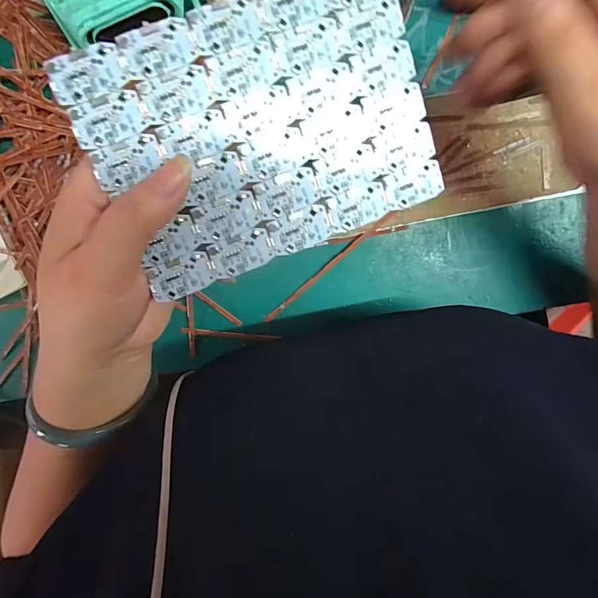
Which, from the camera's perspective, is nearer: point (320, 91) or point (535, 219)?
point (320, 91)

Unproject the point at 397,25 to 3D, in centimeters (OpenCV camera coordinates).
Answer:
(4.3, -12.1, 16.9)

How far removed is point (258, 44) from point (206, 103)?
0.107 ft

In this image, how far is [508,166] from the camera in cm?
28.9

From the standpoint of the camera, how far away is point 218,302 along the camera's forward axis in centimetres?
31.8

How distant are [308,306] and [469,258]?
0.132 meters

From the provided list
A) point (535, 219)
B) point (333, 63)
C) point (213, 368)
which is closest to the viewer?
point (333, 63)

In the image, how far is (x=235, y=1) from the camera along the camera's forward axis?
0.502 ft

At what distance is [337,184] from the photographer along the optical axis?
182 millimetres

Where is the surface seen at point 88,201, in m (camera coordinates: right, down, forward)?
(-0.089, -0.042, 0.161)

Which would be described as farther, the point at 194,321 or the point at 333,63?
the point at 194,321

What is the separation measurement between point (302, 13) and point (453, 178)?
0.580 ft

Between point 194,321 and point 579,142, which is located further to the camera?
point 194,321

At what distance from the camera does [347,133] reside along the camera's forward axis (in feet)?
0.579

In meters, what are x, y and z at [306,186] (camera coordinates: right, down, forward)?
(0.003, -0.052, 0.179)

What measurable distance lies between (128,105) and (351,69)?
9.6 centimetres

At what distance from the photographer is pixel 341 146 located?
178 millimetres

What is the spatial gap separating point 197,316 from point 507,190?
0.259 m

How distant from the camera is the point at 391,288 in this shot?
0.316 metres

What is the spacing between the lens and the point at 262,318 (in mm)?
322

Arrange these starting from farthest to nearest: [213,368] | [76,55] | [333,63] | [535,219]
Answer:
[535,219]
[213,368]
[333,63]
[76,55]

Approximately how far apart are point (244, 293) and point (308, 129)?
171mm

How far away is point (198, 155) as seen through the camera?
166 mm
